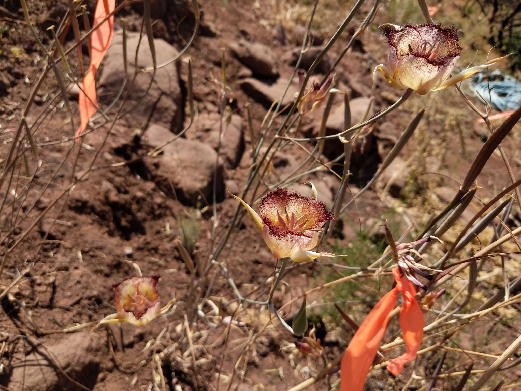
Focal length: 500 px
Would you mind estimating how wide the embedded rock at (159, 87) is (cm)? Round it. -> 14
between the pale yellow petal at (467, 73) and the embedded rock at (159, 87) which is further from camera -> embedded rock
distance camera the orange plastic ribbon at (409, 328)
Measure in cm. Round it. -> 30
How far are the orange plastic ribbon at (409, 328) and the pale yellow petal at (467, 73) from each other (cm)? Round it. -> 15
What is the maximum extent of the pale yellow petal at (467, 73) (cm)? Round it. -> 5
